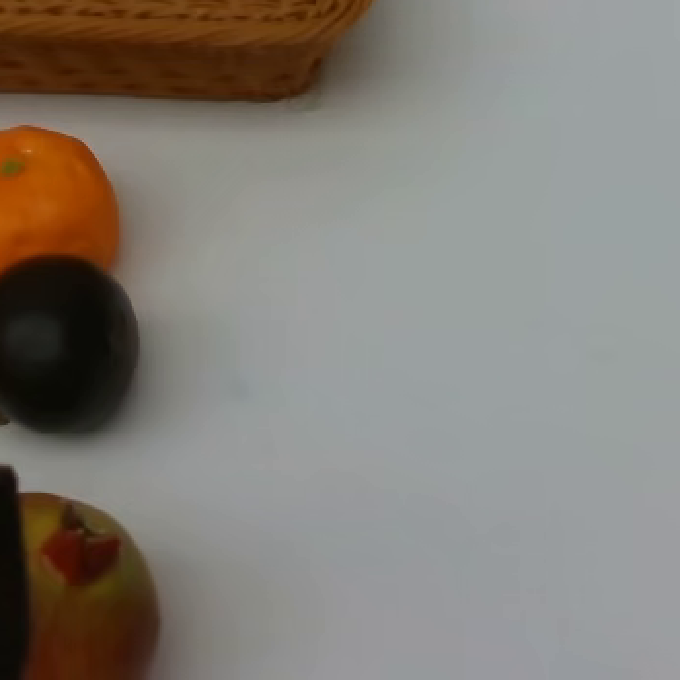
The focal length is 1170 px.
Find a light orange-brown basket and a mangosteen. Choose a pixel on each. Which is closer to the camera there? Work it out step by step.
Light orange-brown basket: at (55, 59), depth ≈ 52.1 cm
Mangosteen: at (55, 343), depth ≈ 39.5 cm
Compare the depths: 39.5 < 52.1
Answer: mangosteen
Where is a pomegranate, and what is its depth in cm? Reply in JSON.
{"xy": [82, 593], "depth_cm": 32.0}
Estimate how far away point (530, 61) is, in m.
0.565
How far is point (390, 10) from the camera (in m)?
0.594
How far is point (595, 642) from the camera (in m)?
0.374
